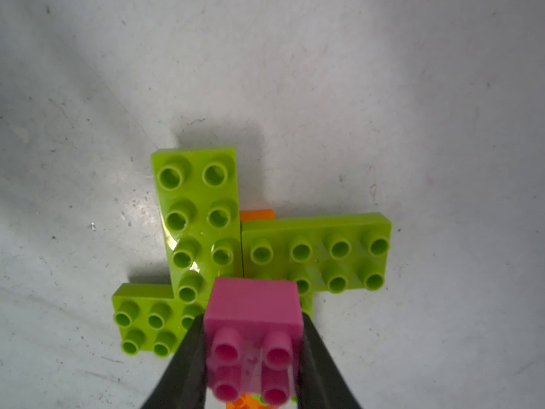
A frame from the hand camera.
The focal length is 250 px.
Using depth, how far is the lime-green lego brick at (193, 173) from the pink square brick at (252, 314) (centimeters)?
5.0 cm
For my lab report, what is the width of the lime-green lego brick at (193, 173) (centimeters)?
3.0 cm
Compute the real length of the lime-green lego brick at (193, 173). Report lengths in centimeters.
6.1 cm
Depth check: which is nearer the camera, the pink square brick at (252, 314) or the green brick at (152, 317)?
the pink square brick
depth of the lime-green lego brick at (193, 173)
Report lengths in centimeters.
9.3 cm
